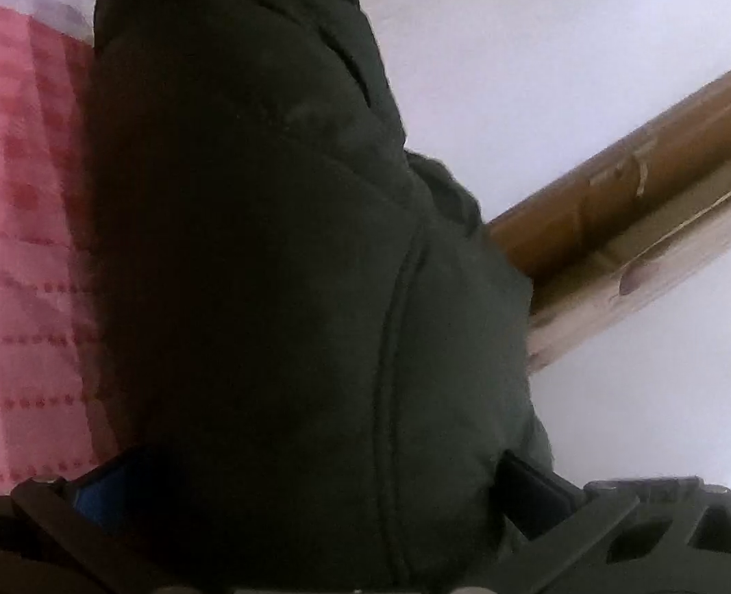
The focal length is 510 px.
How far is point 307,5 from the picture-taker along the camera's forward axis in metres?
0.174

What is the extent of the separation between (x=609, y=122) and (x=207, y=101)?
753mm

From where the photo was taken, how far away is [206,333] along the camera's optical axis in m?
0.131

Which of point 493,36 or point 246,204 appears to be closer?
point 246,204

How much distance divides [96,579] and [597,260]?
1.215m

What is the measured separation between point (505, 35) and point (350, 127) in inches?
17.26

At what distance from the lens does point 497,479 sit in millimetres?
129

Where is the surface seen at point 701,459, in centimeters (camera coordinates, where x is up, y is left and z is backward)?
(-43.5, -94.6, -112.4)

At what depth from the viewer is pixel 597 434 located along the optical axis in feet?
4.144

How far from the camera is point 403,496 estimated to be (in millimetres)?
115

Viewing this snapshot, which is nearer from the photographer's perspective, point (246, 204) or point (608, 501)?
point (608, 501)

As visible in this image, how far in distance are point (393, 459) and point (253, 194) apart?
80 millimetres

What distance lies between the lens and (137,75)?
0.504ft

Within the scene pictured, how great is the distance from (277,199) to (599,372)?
4.416 feet

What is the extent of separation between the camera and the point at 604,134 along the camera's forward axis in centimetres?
73.7

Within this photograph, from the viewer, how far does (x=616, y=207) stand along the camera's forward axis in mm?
973

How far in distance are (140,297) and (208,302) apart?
0.097 feet

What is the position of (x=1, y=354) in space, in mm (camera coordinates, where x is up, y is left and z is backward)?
(-16, 110, -123)

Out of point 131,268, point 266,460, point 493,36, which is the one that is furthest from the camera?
point 493,36

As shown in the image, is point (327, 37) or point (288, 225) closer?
point (288, 225)

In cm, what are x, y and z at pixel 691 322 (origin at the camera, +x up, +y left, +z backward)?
(-6.0, -90.7, -118.6)

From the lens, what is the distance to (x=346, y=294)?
0.427ft

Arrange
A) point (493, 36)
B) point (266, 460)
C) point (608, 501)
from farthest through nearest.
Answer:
point (493, 36), point (266, 460), point (608, 501)
